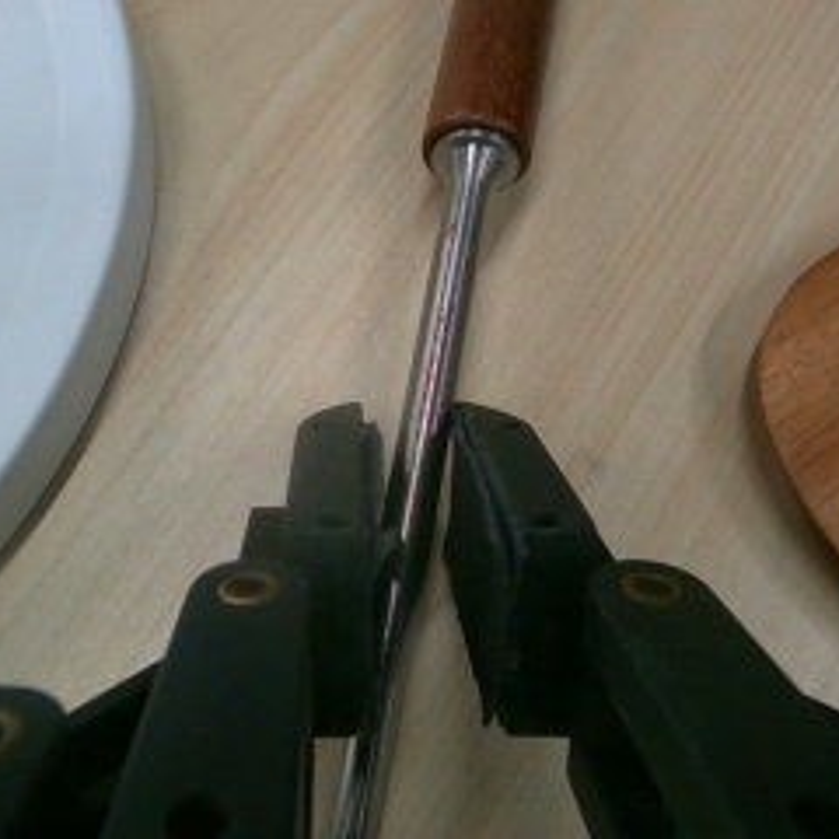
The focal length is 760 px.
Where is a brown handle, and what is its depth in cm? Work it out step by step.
Location: (487, 89)
Opposite edges: (441, 73), (541, 88)
Size in pixels = √((541 - 441)² + (88 - 73)²) = 101 px
True size ≈ 1.4 cm
Distance = focal length · true size / size in pixels = 760 · 1.4 / 101 = 10.5 cm
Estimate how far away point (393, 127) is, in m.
0.138
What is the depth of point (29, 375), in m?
0.110
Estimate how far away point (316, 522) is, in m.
0.077
